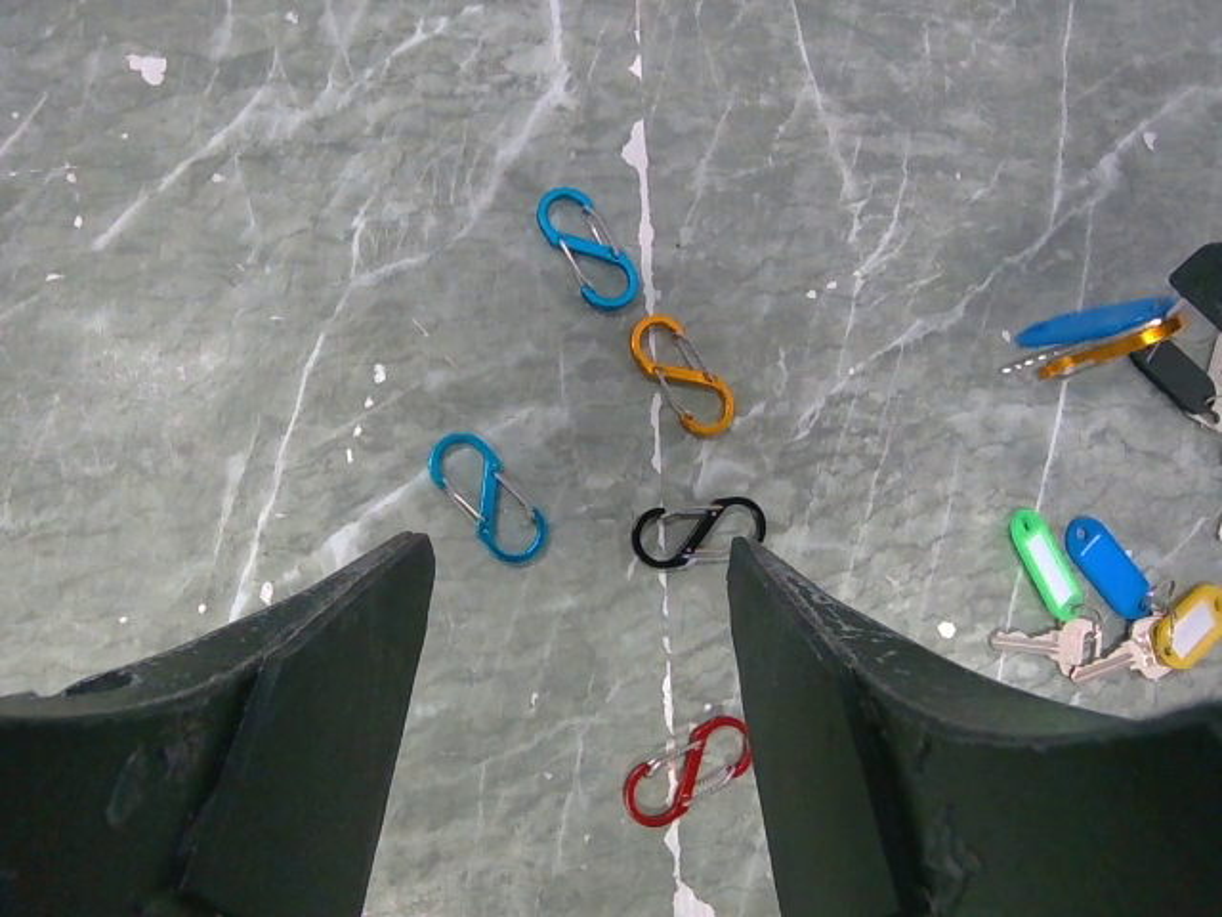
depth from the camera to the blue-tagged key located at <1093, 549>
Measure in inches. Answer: It's roughly 12.3 in from the lens.
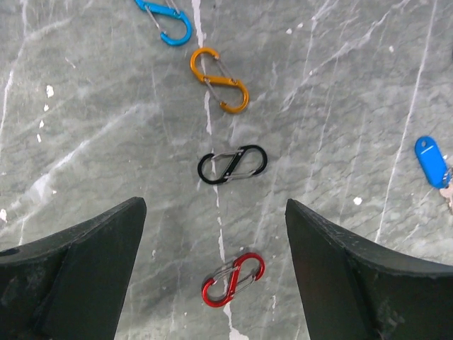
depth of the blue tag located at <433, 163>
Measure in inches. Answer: It's roughly 9.4 in from the lens.
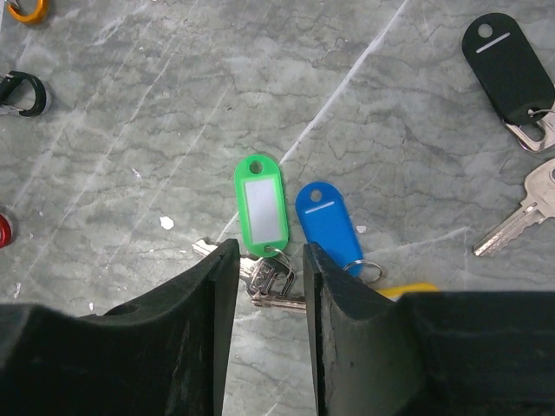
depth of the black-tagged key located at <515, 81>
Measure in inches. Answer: It's roughly 5.5 in from the lens.
